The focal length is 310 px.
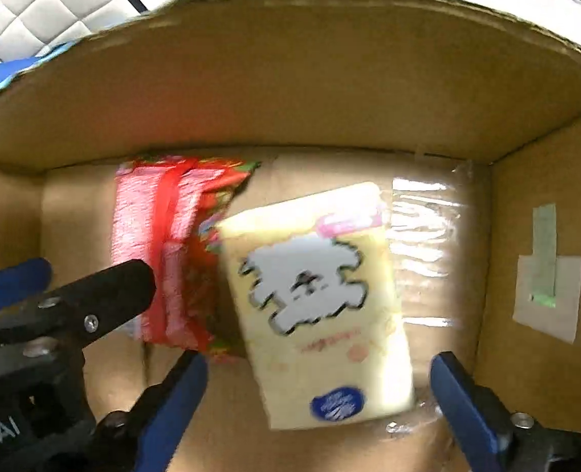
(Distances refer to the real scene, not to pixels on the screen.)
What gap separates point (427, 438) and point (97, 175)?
28.5 cm

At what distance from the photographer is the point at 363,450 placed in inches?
6.16

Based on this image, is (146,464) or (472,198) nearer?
(146,464)

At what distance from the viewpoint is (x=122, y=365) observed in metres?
0.180

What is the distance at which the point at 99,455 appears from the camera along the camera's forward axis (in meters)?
0.052

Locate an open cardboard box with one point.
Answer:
(300, 77)

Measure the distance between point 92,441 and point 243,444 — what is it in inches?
5.40

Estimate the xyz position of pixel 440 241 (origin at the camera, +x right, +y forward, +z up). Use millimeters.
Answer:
(82, 157, -2)

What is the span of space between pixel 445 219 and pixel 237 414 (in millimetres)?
169

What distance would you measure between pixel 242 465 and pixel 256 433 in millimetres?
31

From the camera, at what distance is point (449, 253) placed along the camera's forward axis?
0.511 ft

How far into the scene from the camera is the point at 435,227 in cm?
15.7

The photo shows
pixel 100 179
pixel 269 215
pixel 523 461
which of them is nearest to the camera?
pixel 523 461

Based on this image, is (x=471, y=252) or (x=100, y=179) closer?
(x=471, y=252)

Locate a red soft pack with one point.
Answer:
(168, 249)

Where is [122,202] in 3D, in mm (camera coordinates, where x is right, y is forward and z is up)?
(-101, 168, 22)

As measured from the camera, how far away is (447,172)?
159 mm

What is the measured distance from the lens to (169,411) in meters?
0.077

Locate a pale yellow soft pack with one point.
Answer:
(320,300)

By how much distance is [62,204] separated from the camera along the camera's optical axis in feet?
0.635

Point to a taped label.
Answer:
[547, 280]
